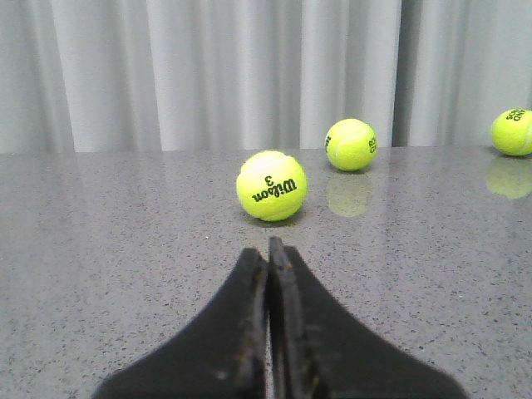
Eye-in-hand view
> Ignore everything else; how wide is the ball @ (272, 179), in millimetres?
63 millimetres
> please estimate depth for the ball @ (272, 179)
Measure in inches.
14.2 inches
